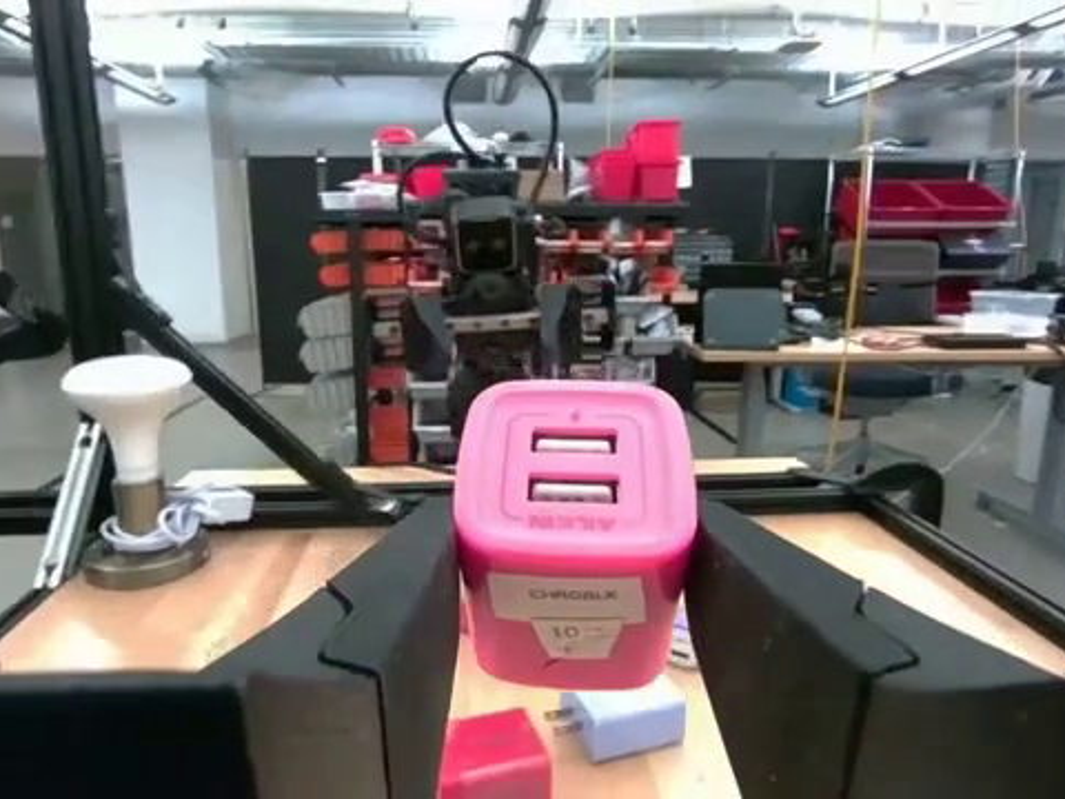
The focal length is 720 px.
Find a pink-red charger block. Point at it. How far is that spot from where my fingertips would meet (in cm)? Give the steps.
Where the fingertips would meet: at (569, 527), depth ≈ 10.9 cm
Pink-red charger block: at (575, 533), depth ≈ 9.6 cm
Ahead = object depth − fingertip depth = 9.6 − 10.9 = -1.3 cm
Right of the fingertips ≈ 0.0 cm
Down from the fingertips ≈ -0.1 cm
Total distance = √(ahead² + right² + down²) = √((-1.3)² + 0.0² + (-0.1)²) = 1.3 cm
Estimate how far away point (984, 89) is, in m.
4.808
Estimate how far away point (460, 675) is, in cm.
45.2
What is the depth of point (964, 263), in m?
3.831
